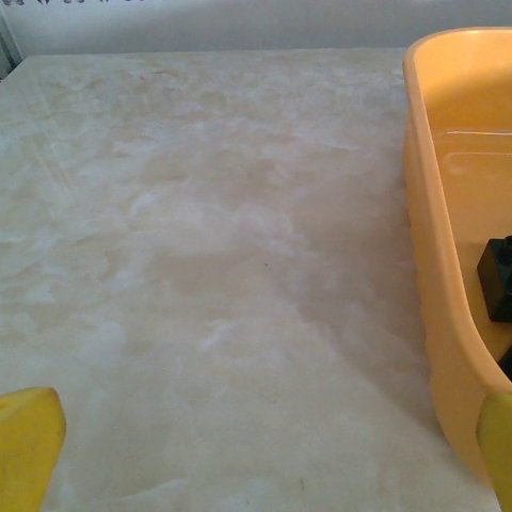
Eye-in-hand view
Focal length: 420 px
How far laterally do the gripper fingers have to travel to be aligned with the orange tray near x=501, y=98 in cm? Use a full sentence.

I need to move sideways to line up with the orange tray, and the move is 13.8 centimetres right.

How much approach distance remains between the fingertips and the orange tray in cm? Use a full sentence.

Along the tool axis, the orange tray sits beyond the tool tip by 19.5 centimetres.

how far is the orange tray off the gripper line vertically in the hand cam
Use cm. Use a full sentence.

Seen from the wrist camera, the orange tray sits off the gripper axis vertically, at 5.0 centimetres up.

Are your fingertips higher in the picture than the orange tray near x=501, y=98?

No.

